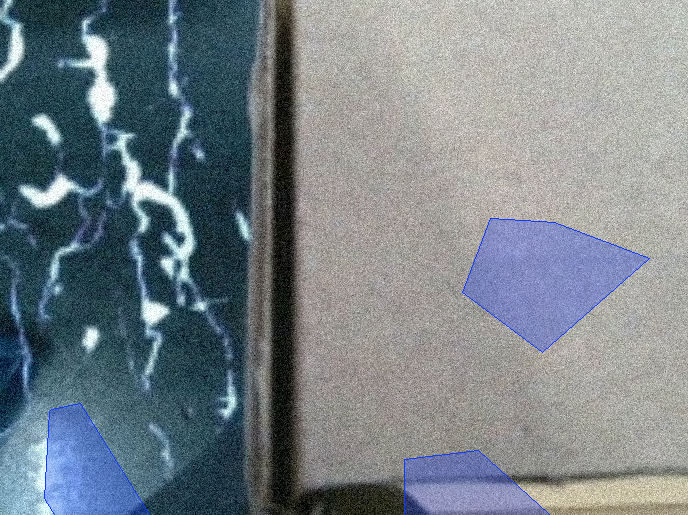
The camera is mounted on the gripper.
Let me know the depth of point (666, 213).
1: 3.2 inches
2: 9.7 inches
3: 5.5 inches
1
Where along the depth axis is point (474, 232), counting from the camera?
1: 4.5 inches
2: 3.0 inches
2
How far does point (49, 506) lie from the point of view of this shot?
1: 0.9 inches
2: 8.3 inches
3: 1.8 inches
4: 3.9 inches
2
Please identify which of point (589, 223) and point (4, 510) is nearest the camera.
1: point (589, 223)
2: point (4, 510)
1
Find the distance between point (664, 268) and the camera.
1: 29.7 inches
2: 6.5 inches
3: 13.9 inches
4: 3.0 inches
4
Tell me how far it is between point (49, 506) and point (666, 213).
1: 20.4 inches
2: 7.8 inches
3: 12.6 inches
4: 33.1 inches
2
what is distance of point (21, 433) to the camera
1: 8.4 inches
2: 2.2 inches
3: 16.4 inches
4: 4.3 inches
1
